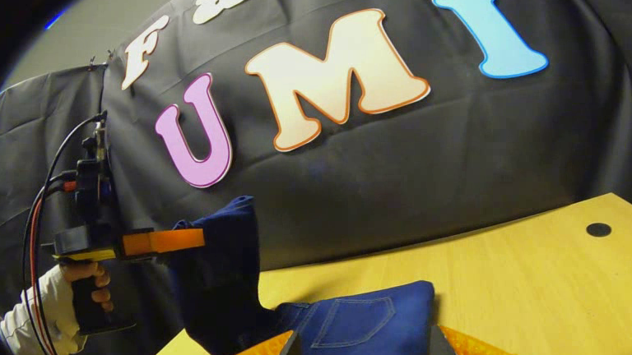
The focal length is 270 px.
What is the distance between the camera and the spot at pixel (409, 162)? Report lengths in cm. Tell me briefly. 49.8 centimeters, roughly.
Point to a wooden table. (575, 305)
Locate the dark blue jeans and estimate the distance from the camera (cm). (361, 350), 24.4 centimeters
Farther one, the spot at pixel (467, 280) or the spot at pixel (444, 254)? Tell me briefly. The spot at pixel (444, 254), by depth.
